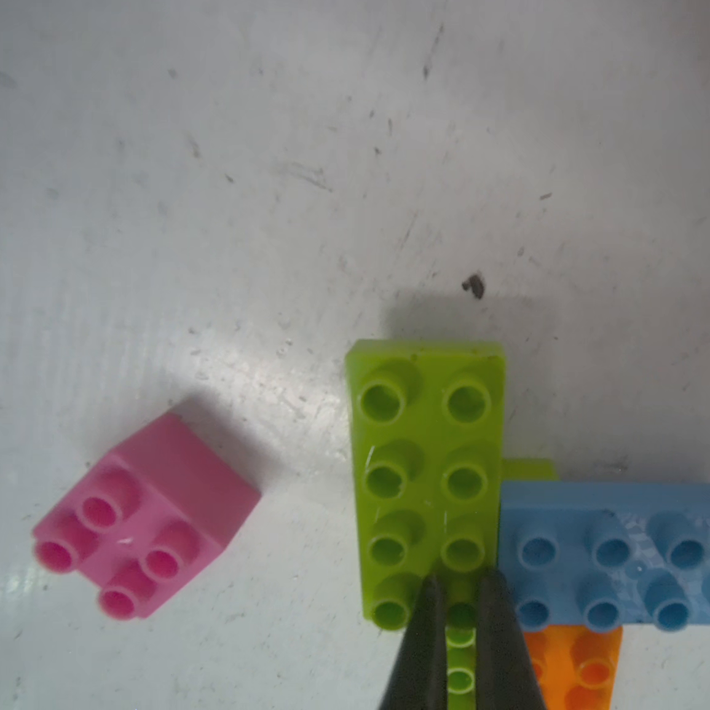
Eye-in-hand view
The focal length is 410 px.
1. If the blue brick at column 641, row 554 were shoved sideways into the lime brick at column 425, row 476, which side of the blue brick at column 641, row 554 would take the hit, right or left, as the camera sees it? Answer in JSON.
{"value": "left"}
2. Which side of the blue brick at column 641, row 554, right or left in the image, would need padding to protect it from a sideways knock against the lime brick at column 425, row 476? Answer in JSON.
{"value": "left"}
